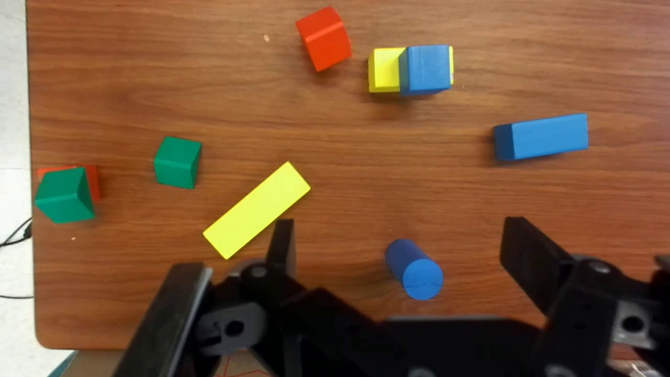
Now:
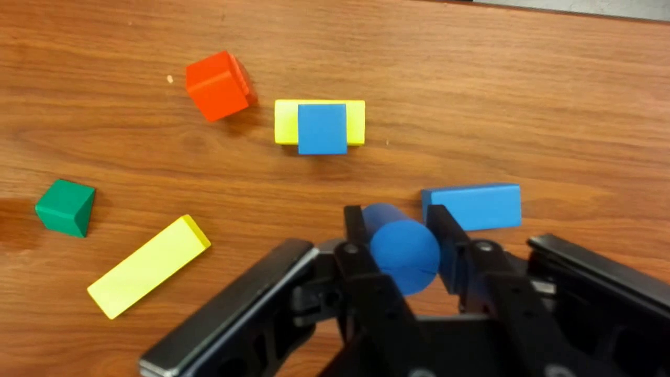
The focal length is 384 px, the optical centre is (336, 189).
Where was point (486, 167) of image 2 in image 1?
[548, 104]
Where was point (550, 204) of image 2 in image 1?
[603, 133]
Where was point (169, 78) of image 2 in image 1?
[266, 37]
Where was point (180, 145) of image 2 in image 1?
[279, 98]
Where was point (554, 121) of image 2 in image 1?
[604, 60]
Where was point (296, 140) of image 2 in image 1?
[397, 84]
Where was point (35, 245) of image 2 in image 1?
[147, 199]
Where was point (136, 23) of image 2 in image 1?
out of view
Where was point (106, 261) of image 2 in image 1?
[215, 209]
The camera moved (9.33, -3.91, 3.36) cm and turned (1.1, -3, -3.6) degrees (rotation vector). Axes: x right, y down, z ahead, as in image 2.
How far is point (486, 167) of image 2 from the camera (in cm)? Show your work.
Match in image 1: (548, 104)
Lens distortion: small
Corrected for the turn = (548, 104) rotated by (-1.1, 3, 3.6) degrees = (579, 124)
Shift in x = 579 - 486 = 93 px
Pixels from centre = 579 - 336 = 243 px
Depth = (focal length * move right - pixels from centre * move ahead) / shift = (384 * 9.33 - 243 * 3.36) / 93 = (3582.72 - 816.48) / 93 = 2766.24 / 93 = 29.7 cm
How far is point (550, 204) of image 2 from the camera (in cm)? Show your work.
Match in image 1: (603, 133)
Lens distortion: small
Corrected for the turn = (603, 133) rotated by (-1.1, 3, 3.6) degrees = (636, 157)
Shift in x = 636 - 550 = 86 px
Pixels from centre = 636 - 336 = 300 px
Depth = (focal length * move right - pixels from centre * move ahead) / shift = (384 * 9.33 - 300 * 3.36) / 86 = (3582.72 - 1008) / 86 = 2574.72 / 86 = 29.9 cm
